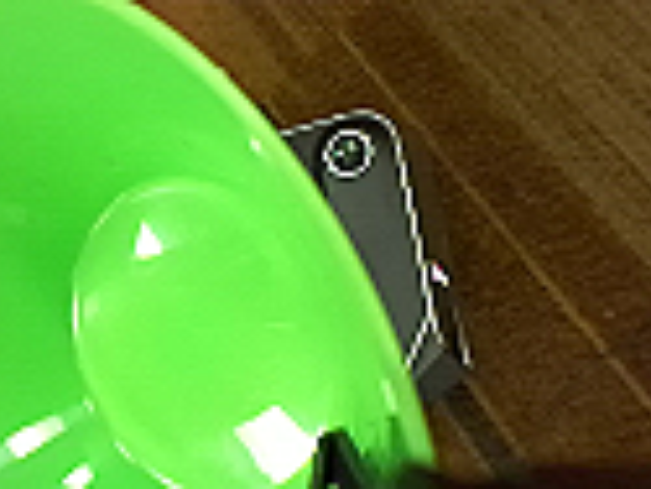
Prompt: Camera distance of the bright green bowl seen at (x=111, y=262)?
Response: Roughly 0.177 m from the viewpoint.

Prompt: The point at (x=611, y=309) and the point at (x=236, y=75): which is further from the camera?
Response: The farther one is the point at (x=236, y=75).

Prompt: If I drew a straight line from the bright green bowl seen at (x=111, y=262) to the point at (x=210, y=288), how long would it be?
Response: My estimate is 0.044 m.

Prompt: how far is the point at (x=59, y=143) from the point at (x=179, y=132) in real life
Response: I get 0.049 m.

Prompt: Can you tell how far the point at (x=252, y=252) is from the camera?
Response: Approximately 0.157 m.

